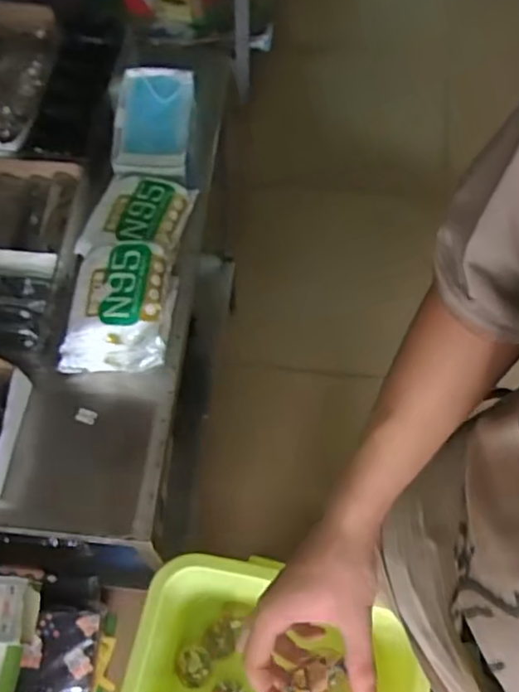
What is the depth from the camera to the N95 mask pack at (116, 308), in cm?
78.1
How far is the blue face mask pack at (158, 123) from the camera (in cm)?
91.5
